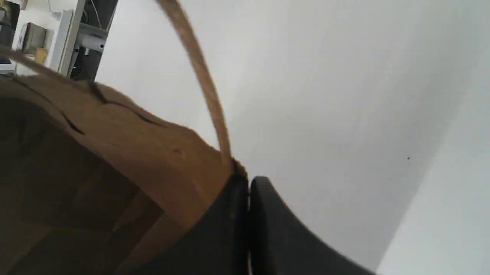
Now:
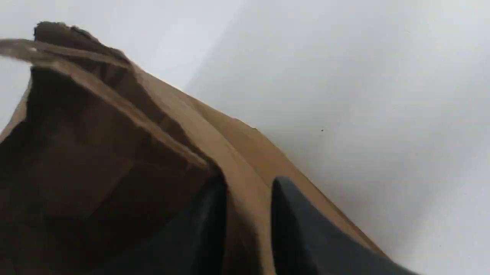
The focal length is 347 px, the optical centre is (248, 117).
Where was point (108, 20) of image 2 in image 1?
[184, 79]
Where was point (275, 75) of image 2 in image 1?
[341, 103]
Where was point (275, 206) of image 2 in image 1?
on the gripper
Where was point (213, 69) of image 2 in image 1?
[278, 108]
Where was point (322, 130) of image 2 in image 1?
[407, 158]
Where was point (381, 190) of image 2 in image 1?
out of view
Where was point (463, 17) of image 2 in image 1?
out of view
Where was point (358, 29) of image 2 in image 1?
[426, 30]
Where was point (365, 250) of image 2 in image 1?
on the gripper
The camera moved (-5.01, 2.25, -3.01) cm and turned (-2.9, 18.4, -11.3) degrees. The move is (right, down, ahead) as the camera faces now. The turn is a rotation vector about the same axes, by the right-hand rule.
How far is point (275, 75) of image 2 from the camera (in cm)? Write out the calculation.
Same point in image 1: (341, 103)
Lens distortion: small
With the camera's turn undone = (341, 103) rotated by (2.9, -18.4, 11.3) degrees = (231, 93)
Parallax in x = 231 − 275 = -44 px
Pixels from centre = 231 − 248 = -17 px
Depth = (focal length × move right − pixels from centre × move ahead) / parallax = (347 × (-5.01) − (-17) × (-3.01)) / (-44) = (-1738.47 − 51.17) / (-44) = -1789.64 / (-44) = 40.7 cm
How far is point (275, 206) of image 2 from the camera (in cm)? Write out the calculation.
Same point in image 1: it moves with the camera, so can't triangulate
Depth by eye ≈ 10.3 cm
